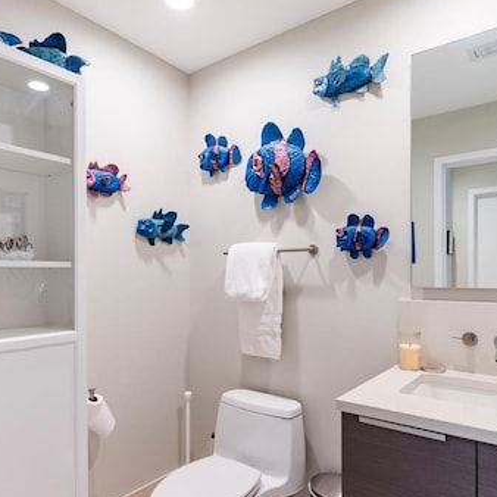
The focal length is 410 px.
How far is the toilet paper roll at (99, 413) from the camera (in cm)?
173.0
